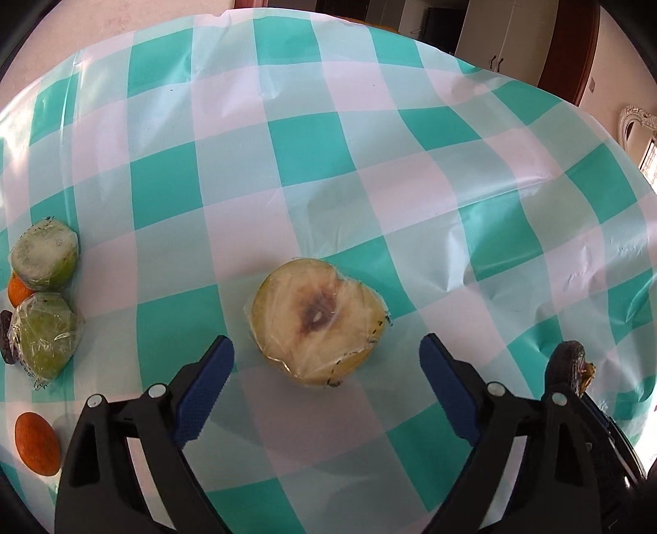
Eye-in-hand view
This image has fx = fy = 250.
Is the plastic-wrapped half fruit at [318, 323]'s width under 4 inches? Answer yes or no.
yes
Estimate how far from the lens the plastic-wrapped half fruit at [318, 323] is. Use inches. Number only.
4.3
